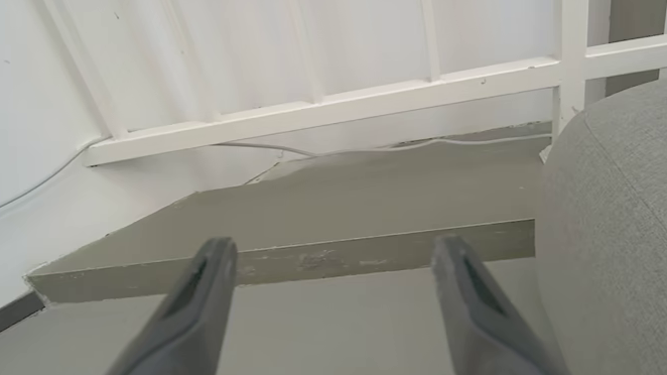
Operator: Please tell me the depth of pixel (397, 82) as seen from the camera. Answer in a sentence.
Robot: The camera sees pixel (397, 82) at a depth of 33.1 in.
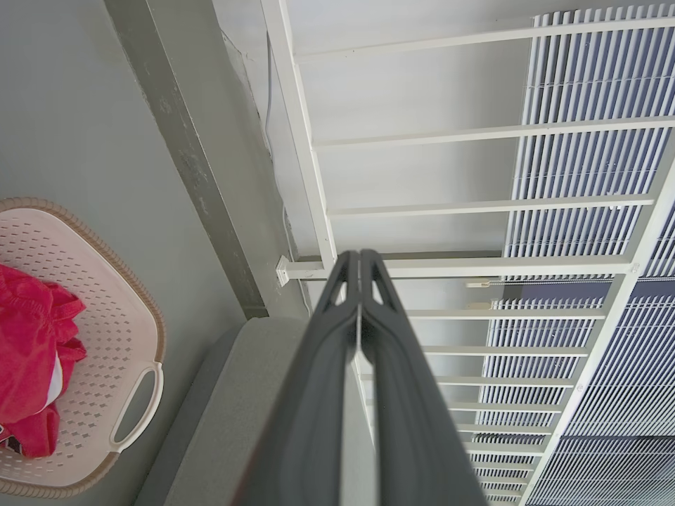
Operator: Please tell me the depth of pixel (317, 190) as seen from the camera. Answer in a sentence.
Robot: The camera sees pixel (317, 190) at a depth of 34.4 in.
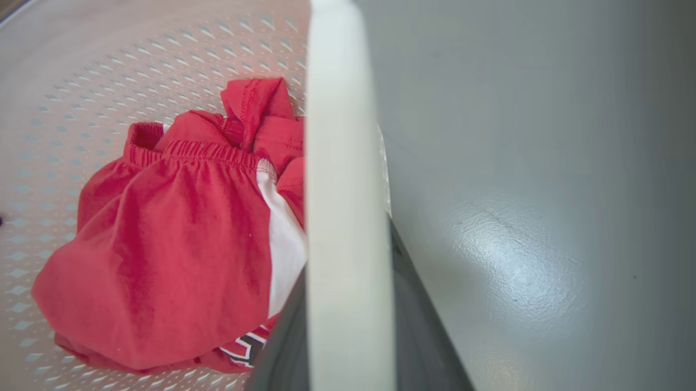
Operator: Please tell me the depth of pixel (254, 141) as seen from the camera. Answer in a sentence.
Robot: The camera sees pixel (254, 141) at a depth of 6.4 in.
